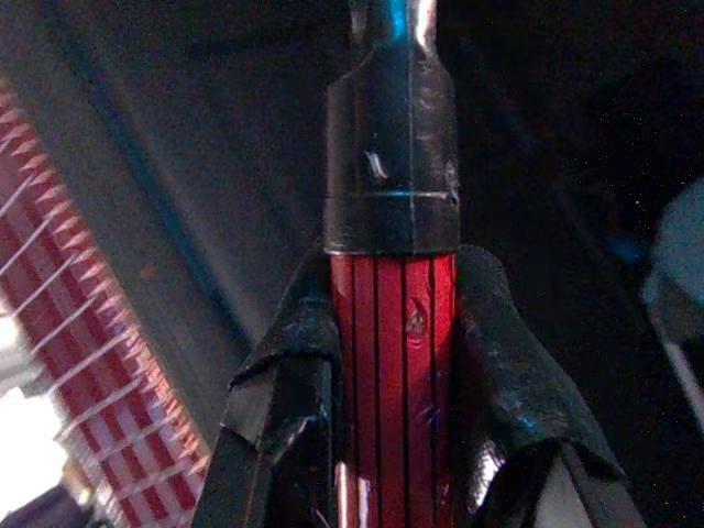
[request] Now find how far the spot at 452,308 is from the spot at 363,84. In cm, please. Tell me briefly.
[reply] Looks like 3.7 centimetres.
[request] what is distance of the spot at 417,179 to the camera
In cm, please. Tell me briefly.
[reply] Close to 6.5 centimetres.
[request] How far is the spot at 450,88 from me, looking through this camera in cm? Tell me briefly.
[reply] 6.8 centimetres from the camera.
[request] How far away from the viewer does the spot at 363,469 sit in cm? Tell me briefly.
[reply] 7.4 centimetres.
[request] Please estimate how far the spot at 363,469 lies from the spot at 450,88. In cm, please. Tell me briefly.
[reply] Around 6.2 centimetres.
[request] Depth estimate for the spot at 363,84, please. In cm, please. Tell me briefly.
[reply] Looks like 6.7 centimetres.
